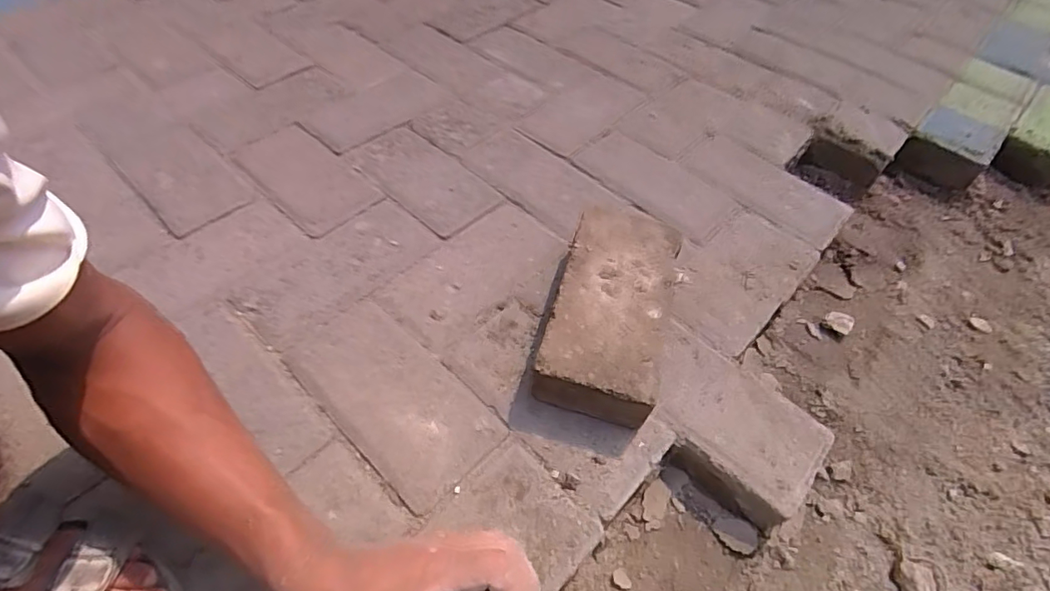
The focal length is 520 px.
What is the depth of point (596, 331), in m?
0.469
